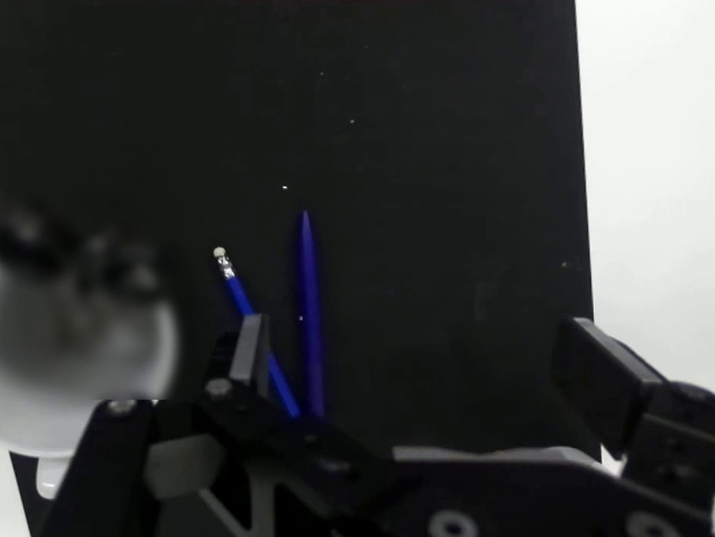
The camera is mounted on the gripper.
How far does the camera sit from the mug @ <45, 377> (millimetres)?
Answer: 230 millimetres.
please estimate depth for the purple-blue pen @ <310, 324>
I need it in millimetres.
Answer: 307 millimetres.
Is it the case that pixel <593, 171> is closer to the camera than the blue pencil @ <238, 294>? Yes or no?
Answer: No.
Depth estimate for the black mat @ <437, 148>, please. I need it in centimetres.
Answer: 32.3 centimetres.
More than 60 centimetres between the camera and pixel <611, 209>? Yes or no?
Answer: No.
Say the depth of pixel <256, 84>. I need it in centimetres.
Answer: 29.1 centimetres.
